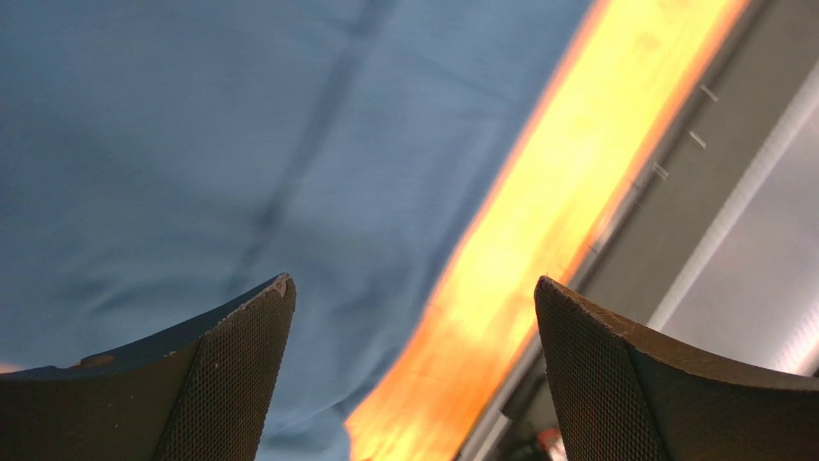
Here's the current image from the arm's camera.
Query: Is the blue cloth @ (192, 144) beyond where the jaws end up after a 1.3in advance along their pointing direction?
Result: Yep.
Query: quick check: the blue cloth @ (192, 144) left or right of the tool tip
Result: Left.
